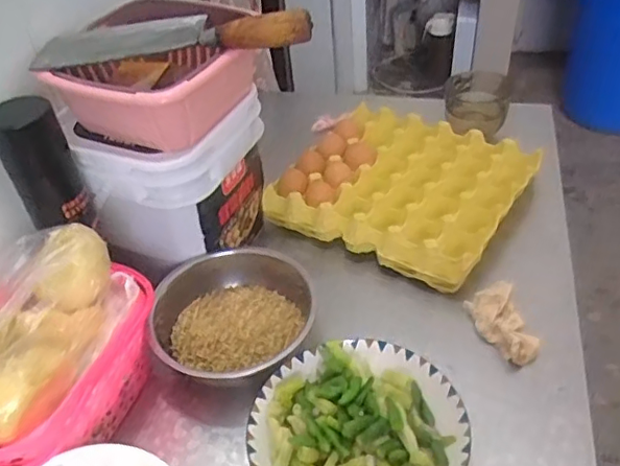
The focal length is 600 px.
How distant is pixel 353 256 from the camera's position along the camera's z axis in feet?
2.579

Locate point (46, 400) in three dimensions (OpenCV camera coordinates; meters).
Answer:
(-0.226, 0.144, 0.519)

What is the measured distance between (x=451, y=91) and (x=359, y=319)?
481mm

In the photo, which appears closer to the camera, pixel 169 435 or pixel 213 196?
pixel 169 435

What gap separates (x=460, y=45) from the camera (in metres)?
2.636

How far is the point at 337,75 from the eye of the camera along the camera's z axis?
234.7cm

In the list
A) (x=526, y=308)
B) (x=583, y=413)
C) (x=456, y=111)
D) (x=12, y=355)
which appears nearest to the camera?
(x=12, y=355)

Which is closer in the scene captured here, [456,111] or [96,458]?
[96,458]

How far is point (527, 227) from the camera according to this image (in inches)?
31.50

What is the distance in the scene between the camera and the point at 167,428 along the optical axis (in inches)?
24.40

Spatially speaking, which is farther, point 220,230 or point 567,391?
point 220,230

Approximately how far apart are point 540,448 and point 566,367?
0.099 meters

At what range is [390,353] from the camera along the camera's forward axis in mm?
630

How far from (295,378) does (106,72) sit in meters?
0.420

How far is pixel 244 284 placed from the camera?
2.441 feet

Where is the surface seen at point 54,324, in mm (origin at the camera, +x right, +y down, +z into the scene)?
(-240, 86, 569)

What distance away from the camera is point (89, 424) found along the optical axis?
56.0 centimetres

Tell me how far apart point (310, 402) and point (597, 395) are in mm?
1169

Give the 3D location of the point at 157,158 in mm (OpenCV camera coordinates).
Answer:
(-161, -79, 638)

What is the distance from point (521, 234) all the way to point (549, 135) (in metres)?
0.348

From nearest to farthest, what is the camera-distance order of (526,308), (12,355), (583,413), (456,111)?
(12,355) → (583,413) → (526,308) → (456,111)

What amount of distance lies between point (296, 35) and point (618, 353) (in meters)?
1.378

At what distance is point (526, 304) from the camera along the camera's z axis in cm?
68.9
